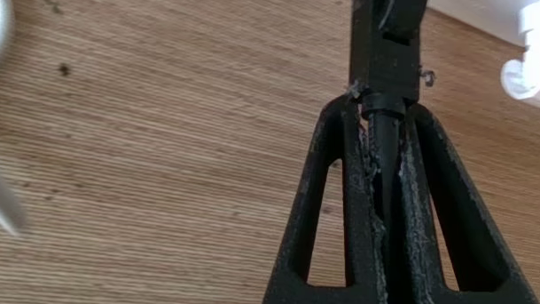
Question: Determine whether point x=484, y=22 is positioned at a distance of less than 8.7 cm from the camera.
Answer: No.

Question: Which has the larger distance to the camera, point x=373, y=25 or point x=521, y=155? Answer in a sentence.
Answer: Of point x=373, y=25 and point x=521, y=155, the one with the larger depth is point x=521, y=155.

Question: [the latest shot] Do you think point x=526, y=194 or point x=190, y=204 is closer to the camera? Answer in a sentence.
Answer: Comparing how far point x=526, y=194 and point x=190, y=204 are from the camera, the nearer is point x=190, y=204.

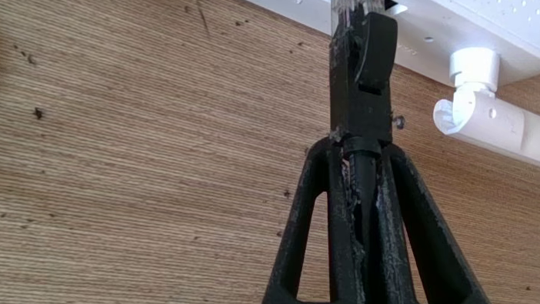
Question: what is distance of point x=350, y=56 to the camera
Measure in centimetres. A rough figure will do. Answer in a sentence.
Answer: The distance between the lens and point x=350, y=56 is 11 cm.

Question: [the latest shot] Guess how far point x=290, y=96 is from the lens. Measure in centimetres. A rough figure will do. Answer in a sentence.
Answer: From the lens, point x=290, y=96 is about 14 cm away.

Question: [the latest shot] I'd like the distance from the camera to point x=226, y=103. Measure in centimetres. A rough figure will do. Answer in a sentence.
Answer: The picture puts point x=226, y=103 at a depth of 13 cm.

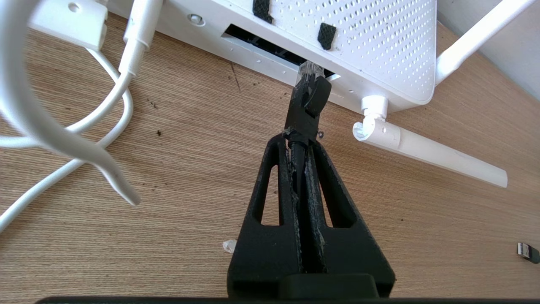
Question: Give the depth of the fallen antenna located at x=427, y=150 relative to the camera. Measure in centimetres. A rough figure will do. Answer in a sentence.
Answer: The z-distance from the camera to the fallen antenna located at x=427, y=150 is 17 cm.

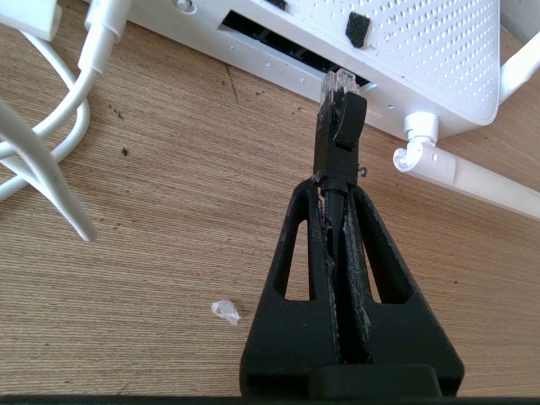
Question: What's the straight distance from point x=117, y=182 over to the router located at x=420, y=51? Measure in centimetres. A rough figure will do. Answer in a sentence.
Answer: The segment joining point x=117, y=182 and the router located at x=420, y=51 has a length of 12 cm.

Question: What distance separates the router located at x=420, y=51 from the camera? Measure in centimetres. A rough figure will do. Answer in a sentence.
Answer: Relative to the camera, the router located at x=420, y=51 sits at a depth of 13 cm.

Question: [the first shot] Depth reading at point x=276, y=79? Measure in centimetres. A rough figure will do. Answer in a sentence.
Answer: The depth of point x=276, y=79 is 13 cm.

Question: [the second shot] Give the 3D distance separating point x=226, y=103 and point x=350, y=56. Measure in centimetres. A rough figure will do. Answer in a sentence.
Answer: The real-world distance between point x=226, y=103 and point x=350, y=56 is approximately 4 cm.

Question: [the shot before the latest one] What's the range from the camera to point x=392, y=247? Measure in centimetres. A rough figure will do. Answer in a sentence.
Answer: The camera sees point x=392, y=247 at a depth of 18 cm.

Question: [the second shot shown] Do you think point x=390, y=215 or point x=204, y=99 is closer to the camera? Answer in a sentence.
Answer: Measured from the camera, the closer of point x=390, y=215 and point x=204, y=99 is point x=390, y=215.

